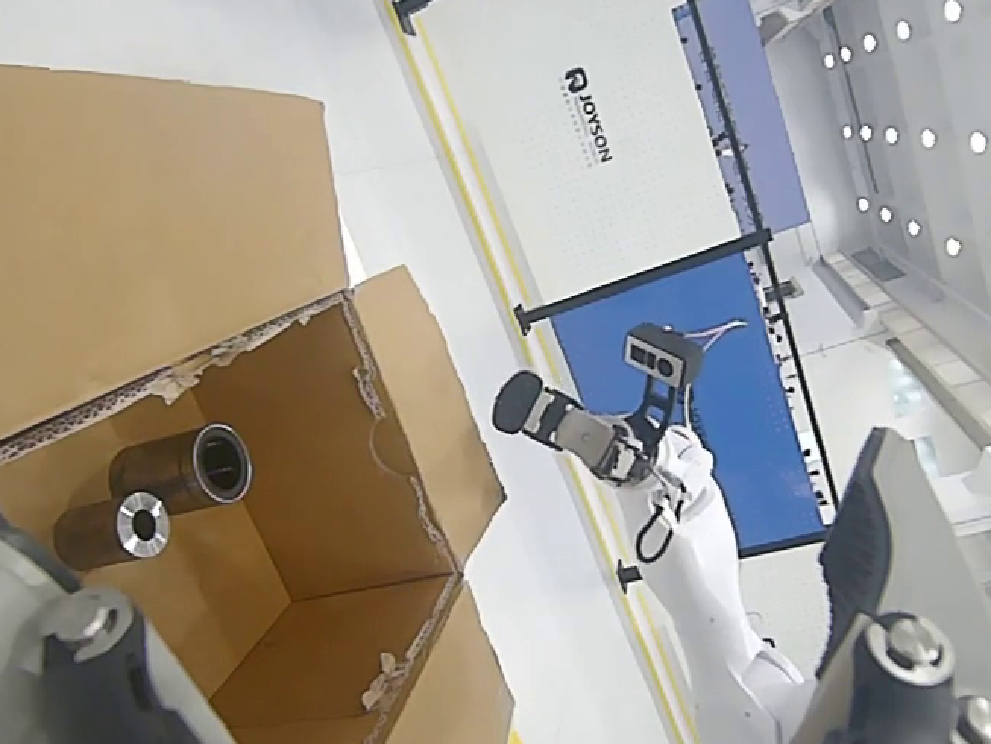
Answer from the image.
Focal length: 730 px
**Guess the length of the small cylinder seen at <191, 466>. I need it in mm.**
85 millimetres.

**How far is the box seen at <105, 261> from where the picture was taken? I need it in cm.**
27.7 centimetres.

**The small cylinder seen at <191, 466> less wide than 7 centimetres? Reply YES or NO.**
YES.

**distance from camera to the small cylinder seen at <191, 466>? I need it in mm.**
431 millimetres.

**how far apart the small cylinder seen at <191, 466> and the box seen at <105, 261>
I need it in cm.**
18.2 centimetres.

